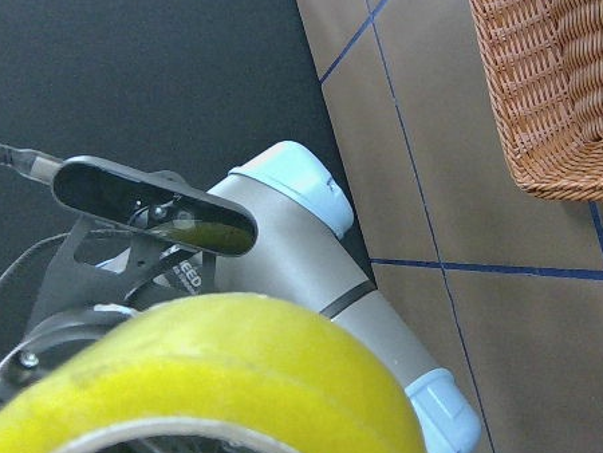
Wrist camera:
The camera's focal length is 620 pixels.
Question: I'd like to know which is nearer the camera: pixel (414,253) or pixel (496,196).
Answer: Pixel (496,196)

Question: What distance separates pixel (73,240) from the camera?
Answer: 30.5cm

Question: how far away is pixel (200,365) from pixel (414,253)
Answer: 96.2cm

Question: Identify the one closer to the camera: pixel (345,422) or pixel (3,20).
Answer: Pixel (345,422)

Question: What is the distance between the camera and pixel (370,97)?
Answer: 104.8cm

Question: What depth would a depth sensor at the camera report for pixel (200,365)?
Answer: 10.9cm

